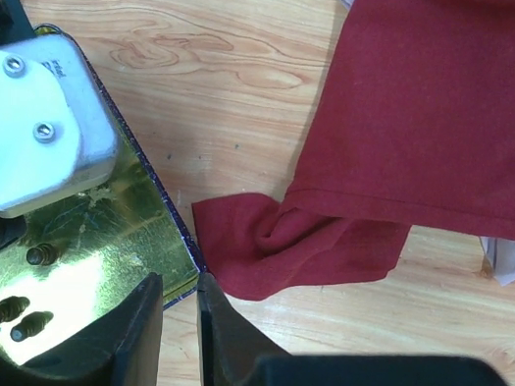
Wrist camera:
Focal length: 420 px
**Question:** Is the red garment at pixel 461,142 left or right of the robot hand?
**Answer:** Right.

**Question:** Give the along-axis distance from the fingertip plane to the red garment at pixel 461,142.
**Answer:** Around 9.2 centimeters.

